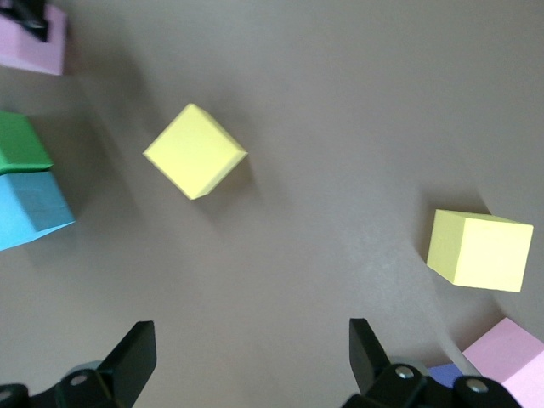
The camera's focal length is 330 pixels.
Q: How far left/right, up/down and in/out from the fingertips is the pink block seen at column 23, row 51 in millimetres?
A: left: 214; up: 182; forward: 155
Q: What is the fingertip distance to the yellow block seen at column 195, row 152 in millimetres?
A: 171
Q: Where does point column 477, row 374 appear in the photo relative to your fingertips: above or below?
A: below
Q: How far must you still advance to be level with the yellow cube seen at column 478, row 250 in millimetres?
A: 126
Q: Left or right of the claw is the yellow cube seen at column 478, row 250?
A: right
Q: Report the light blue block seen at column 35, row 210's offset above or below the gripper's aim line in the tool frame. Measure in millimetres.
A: up: 37
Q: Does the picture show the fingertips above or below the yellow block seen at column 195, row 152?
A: below
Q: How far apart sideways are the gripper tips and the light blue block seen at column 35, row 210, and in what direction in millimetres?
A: left: 217
